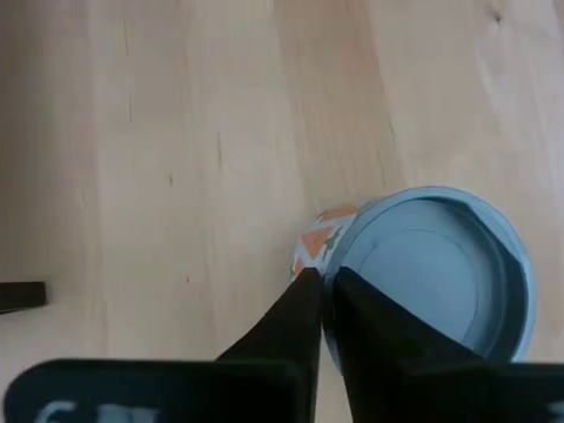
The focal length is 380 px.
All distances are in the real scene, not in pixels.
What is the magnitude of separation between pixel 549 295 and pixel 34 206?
24.3cm

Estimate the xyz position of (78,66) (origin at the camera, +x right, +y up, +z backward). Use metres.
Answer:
(-0.103, 0.073, -0.193)

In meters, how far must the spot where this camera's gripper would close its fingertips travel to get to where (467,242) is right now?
0.053

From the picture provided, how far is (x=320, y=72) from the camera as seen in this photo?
0.189 metres

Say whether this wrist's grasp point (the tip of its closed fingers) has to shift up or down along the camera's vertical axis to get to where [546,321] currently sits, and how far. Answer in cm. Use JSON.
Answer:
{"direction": "down", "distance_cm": 3.0}

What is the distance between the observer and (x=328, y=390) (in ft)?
0.558

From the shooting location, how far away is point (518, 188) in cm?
17.6

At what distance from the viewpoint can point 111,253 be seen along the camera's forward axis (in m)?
0.179

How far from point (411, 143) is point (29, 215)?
0.604 ft

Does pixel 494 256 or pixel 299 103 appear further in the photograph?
pixel 299 103

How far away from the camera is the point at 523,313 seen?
12.0cm

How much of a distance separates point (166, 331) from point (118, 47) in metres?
0.143

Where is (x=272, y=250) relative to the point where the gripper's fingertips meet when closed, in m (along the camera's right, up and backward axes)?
(-0.017, 0.002, -0.065)

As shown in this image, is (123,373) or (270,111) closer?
(123,373)

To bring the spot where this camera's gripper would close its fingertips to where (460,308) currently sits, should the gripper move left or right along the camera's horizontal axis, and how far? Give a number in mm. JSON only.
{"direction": "right", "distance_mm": 47}

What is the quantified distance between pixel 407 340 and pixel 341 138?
0.131m

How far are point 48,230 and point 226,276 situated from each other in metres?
0.087

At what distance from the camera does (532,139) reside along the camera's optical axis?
18.0 centimetres

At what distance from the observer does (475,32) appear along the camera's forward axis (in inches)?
7.54

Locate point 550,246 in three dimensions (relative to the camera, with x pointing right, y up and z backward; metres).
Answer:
(0.125, -0.016, -0.173)

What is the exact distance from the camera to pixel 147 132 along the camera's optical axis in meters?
0.186

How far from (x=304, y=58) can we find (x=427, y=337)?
0.160 meters

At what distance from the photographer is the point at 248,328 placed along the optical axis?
6.73 inches

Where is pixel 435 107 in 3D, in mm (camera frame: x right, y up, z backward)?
(75, 51, -184)

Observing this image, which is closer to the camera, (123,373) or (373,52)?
(123,373)

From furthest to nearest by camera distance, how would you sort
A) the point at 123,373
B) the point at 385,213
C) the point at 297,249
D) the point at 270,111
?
the point at 270,111 → the point at 297,249 → the point at 385,213 → the point at 123,373

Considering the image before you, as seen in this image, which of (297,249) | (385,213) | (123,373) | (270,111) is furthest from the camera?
(270,111)
